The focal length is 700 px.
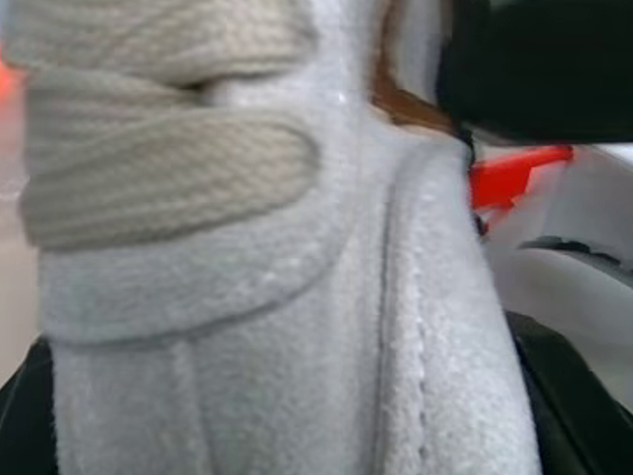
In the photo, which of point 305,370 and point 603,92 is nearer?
point 305,370

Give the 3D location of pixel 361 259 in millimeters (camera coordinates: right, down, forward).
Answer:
(4, 2, 62)

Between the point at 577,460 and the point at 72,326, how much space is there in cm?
4.7

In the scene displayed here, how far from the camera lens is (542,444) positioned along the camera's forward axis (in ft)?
0.22

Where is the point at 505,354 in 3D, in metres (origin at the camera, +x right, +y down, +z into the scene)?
(0.017, 0.011, 0.066)

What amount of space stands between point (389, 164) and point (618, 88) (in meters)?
0.07

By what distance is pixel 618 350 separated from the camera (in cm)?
26.2

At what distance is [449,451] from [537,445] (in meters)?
0.01

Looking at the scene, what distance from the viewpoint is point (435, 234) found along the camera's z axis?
0.07 meters

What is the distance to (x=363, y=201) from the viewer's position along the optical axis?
6.4 cm

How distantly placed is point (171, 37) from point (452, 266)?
3.2 centimetres

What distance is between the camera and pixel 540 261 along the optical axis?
11.29 inches

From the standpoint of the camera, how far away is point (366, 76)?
0.232 feet

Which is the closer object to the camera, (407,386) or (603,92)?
(407,386)

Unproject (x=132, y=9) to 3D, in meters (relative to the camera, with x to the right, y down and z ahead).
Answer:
(-0.016, -0.019, 0.058)

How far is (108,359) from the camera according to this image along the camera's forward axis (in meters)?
0.06

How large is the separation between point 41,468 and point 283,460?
0.02 metres

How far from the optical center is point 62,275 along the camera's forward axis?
5.9 centimetres

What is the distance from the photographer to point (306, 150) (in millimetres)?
60

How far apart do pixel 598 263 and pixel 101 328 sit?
0.875ft

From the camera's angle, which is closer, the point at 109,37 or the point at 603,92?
the point at 109,37
